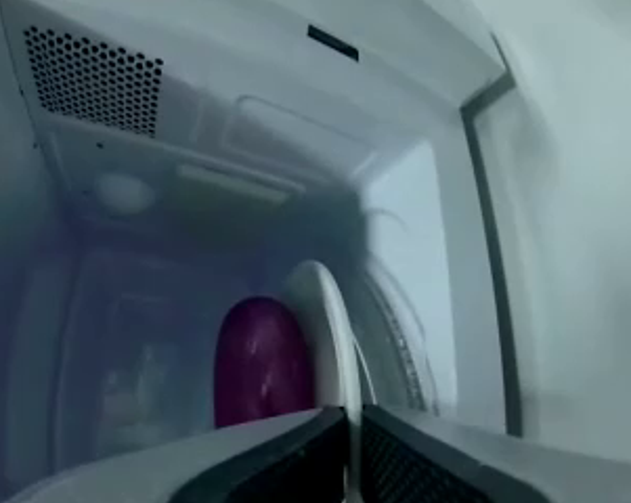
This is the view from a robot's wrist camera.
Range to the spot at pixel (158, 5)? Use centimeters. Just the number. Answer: 8.8
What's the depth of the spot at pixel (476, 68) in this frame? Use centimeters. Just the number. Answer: 14.3
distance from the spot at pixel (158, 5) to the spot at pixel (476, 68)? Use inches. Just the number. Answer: 5.9
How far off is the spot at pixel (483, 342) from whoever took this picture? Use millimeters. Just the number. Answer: 105
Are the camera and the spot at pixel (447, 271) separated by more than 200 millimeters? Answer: No.
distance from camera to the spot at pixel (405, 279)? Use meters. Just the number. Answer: 0.133
